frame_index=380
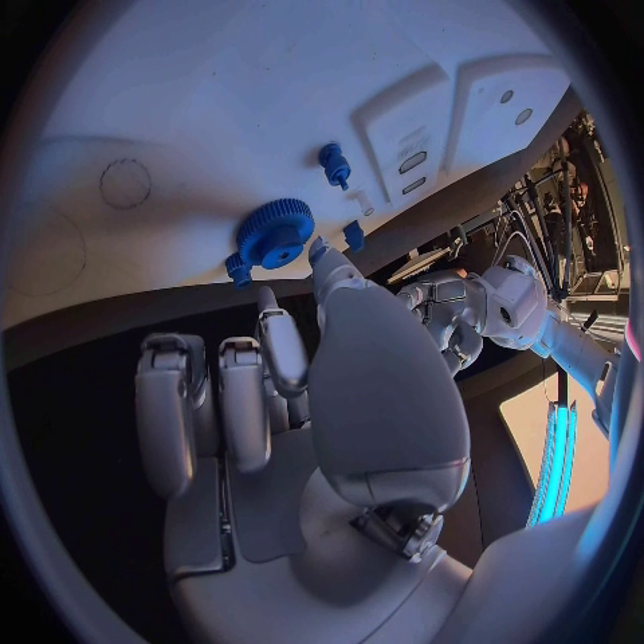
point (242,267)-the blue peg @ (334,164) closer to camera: blue peg @ (334,164)
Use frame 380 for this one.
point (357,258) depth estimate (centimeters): 34.0
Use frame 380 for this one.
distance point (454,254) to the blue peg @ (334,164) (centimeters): 156.2
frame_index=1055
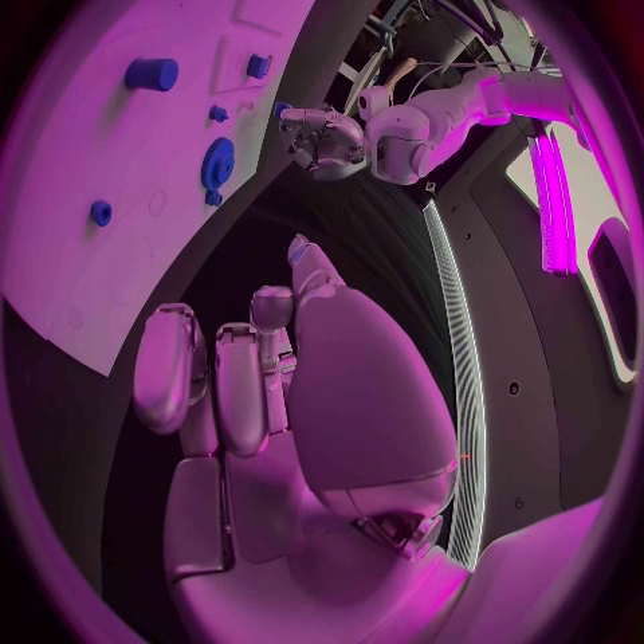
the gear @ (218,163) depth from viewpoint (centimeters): 17.4
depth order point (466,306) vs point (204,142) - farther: point (466,306)
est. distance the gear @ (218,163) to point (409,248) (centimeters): 175.2
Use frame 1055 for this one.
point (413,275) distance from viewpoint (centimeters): 139.2
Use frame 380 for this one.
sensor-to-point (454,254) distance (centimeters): 114.7
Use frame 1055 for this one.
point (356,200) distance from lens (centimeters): 124.6
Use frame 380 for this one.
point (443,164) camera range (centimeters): 11.8
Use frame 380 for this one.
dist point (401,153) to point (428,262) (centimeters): 158.4
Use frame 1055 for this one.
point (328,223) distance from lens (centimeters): 95.4
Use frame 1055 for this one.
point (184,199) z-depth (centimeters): 16.5
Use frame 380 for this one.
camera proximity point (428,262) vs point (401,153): point (401,153)
